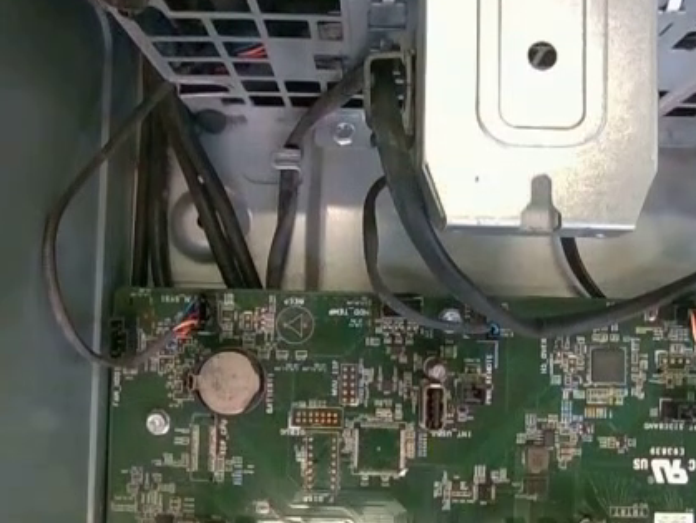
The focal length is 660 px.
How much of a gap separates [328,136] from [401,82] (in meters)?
0.075

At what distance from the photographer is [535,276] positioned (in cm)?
22.7

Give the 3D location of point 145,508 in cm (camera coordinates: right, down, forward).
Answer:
(-6.6, 8.0, 21.0)

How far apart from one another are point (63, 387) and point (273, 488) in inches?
2.81

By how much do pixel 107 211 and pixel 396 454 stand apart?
0.122m

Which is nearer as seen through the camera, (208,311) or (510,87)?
(510,87)

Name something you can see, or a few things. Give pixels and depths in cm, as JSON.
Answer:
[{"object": "green motherboard", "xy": [500, 435], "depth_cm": 20.9}]

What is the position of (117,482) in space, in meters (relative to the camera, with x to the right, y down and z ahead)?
(-0.075, 0.072, 0.211)

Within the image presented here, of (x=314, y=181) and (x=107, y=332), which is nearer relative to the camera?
(x=107, y=332)

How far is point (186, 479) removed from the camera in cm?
21.0

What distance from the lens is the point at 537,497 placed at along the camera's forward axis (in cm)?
20.6

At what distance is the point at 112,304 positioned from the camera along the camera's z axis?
0.708 ft

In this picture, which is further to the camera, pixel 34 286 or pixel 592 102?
pixel 34 286

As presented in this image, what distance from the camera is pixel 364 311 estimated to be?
21.4 centimetres

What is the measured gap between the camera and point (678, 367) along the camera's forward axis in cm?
20.9

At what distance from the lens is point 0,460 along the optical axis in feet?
0.512

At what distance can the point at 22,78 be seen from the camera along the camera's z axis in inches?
6.60
